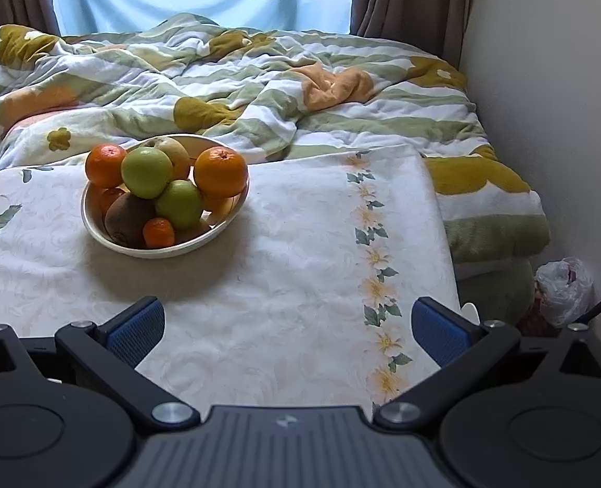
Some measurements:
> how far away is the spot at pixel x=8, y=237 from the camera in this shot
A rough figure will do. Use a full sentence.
The spot at pixel x=8, y=237 lies at roughly 16 inches from the camera.
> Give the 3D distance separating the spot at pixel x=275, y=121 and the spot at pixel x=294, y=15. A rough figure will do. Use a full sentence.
The actual distance between the spot at pixel x=275, y=121 and the spot at pixel x=294, y=15 is close to 36 inches.
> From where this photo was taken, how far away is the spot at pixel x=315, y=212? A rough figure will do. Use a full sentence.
The distance between the lens and the spot at pixel x=315, y=212 is 18 inches.
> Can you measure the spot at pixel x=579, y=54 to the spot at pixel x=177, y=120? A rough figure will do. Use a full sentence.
The estimated distance from the spot at pixel x=177, y=120 to the spot at pixel x=579, y=54 is 37 inches.
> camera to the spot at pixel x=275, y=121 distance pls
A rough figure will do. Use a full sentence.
The photo places the spot at pixel x=275, y=121 at a depth of 31 inches.
